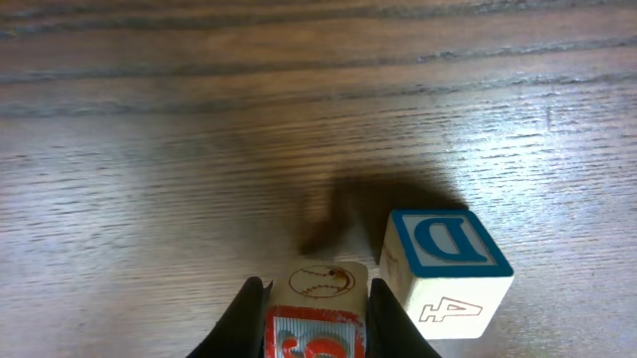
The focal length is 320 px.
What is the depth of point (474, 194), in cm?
10.9
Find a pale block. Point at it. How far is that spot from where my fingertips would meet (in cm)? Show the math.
Where the fingertips would meet: pixel (314, 296), depth ≈ 9.5 cm
Pale block: pixel (445, 268), depth ≈ 8.9 cm
Forward = object depth - fingertip depth = 8.9 - 9.5 = -0.6 cm
Right of the fingertips ≈ 3.6 cm
Down from the fingertips ≈ -1.0 cm
Straight-line distance = √(forward² + right² + down²) = √((-0.6)² + 3.6² + (-1.0)²) = 3.8 cm
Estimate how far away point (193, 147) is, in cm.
9.6
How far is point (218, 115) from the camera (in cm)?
9.1
